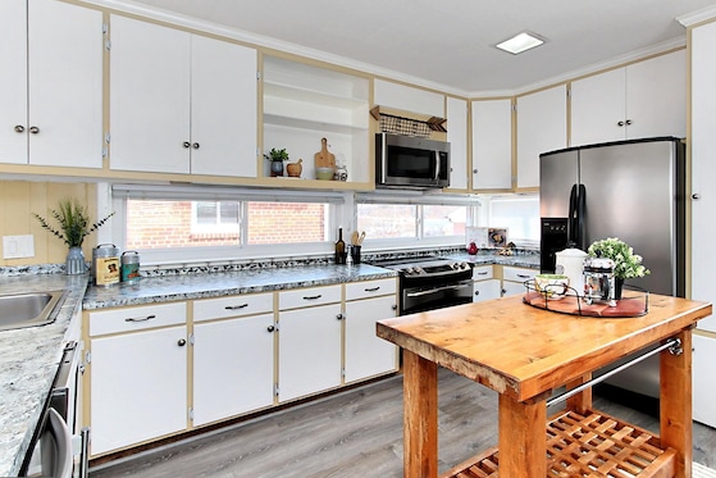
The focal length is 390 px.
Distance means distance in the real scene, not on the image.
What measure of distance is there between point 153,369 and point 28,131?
1.41m

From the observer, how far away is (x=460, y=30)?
8.45 ft

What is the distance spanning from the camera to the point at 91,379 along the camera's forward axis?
6.69 feet

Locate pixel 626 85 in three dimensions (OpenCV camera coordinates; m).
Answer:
(2.10, -1.20, 2.91)

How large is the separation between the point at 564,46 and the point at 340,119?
1.85m

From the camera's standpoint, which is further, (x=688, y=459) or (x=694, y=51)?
(x=694, y=51)

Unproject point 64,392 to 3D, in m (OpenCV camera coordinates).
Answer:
(-0.72, 0.38, 1.01)

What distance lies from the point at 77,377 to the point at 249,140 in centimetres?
168

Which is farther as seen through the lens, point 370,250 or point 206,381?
point 370,250

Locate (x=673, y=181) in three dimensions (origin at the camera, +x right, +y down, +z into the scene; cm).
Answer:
(197, -36, 233)

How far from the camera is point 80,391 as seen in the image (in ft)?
6.18

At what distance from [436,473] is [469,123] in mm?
3226

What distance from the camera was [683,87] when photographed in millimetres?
2598

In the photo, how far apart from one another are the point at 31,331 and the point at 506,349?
1.59 meters

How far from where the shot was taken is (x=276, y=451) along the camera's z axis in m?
2.25

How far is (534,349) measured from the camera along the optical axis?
1.17m

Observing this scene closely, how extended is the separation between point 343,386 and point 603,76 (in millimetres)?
3192

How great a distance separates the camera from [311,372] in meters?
2.69

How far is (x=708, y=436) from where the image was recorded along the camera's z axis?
2.22m

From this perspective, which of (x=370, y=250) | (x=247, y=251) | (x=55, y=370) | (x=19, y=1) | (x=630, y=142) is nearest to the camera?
(x=55, y=370)

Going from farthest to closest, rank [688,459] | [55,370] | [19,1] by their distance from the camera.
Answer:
[19,1] → [688,459] → [55,370]

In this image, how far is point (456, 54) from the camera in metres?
2.96

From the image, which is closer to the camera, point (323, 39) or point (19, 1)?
point (19, 1)
